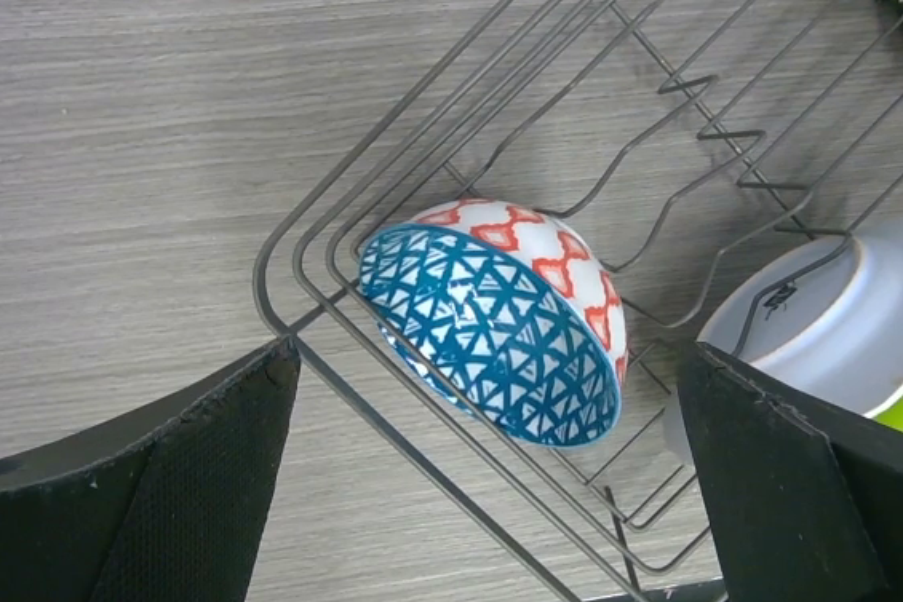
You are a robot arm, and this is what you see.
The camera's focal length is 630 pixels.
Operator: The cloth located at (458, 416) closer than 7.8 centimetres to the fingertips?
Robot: Not found
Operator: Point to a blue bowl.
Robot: (507, 318)
